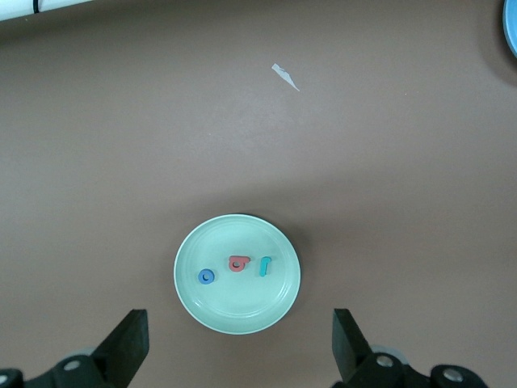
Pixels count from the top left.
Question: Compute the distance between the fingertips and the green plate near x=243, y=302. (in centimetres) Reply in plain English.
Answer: Right now, the green plate is 37.3 centimeters from the gripper tips.

